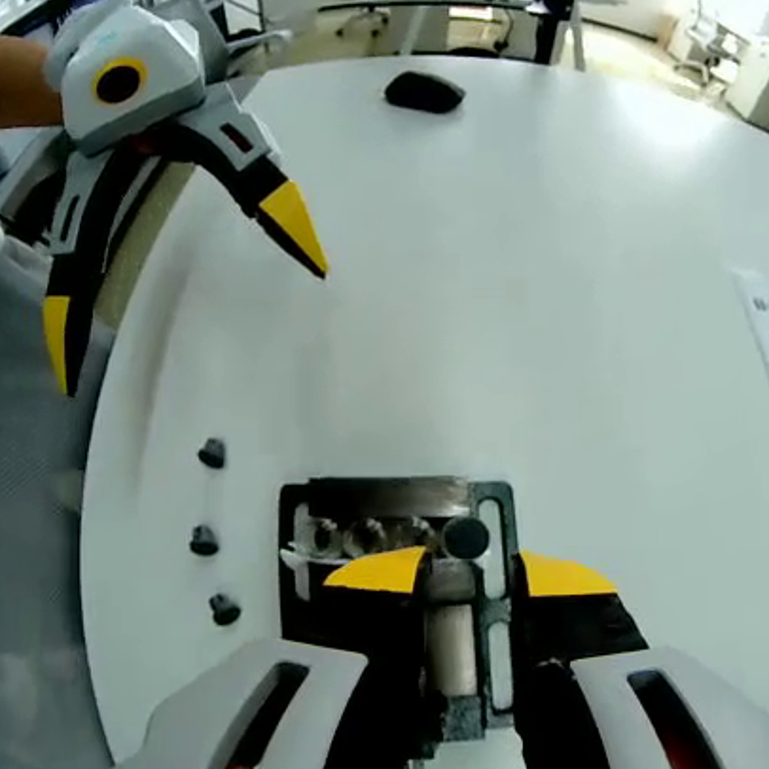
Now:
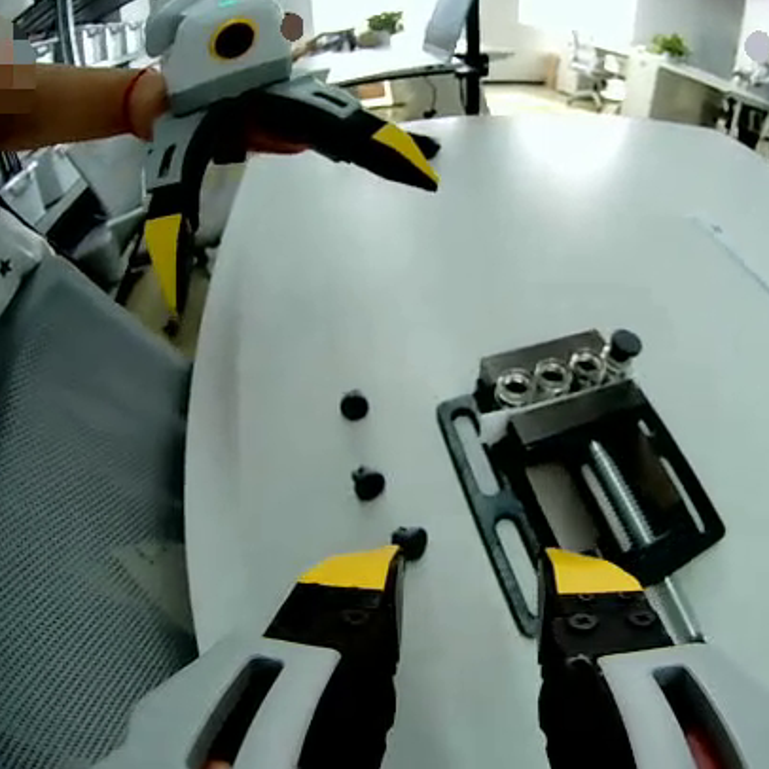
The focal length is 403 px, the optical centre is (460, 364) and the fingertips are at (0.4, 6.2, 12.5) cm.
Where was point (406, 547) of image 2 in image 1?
[217, 615]
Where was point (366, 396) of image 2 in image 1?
[227, 451]
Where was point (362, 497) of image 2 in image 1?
[198, 552]
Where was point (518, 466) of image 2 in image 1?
[319, 597]
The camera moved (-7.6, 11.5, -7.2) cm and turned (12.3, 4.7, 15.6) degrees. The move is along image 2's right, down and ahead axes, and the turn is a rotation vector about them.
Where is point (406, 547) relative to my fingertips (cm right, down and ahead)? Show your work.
In image 1: (217, 615)
Lens distortion: too large to triangulate
Estimated depth ≈ 19.1 cm
Right of the camera ≈ -2.8 cm
Down from the camera ≈ 9.4 cm
From the fingertips = (right, down, depth) - fingertips = (-2.8, 9.4, 19.1) - (0.4, 6.2, 12.5) = (-3.2, 3.2, 6.6) cm
If I closed now, would that point be between the fingertips? no
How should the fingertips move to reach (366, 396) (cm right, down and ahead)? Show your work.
In image 1: (227, 451)
Lens distortion: too large to triangulate
Estimated depth ≈ 26.3 cm
Right of the camera ≈ -6.3 cm
Down from the camera ≈ 2.1 cm
From the fingertips = (right, down, depth) - fingertips = (-6.3, 2.1, 26.3) - (0.4, 6.2, 12.5) = (-6.7, -4.1, 13.8) cm
If I closed now, would that point be between the fingertips? no
